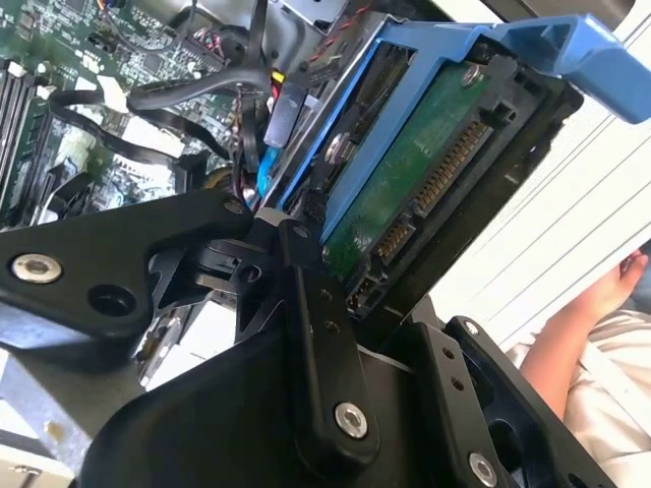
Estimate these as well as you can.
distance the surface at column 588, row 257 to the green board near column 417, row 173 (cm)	40.3
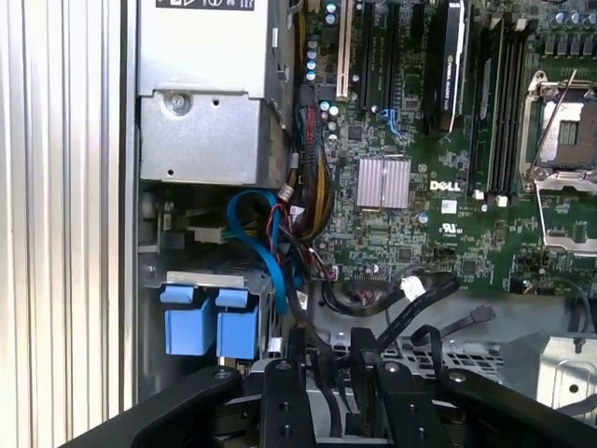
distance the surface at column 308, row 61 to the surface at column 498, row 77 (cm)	15.4
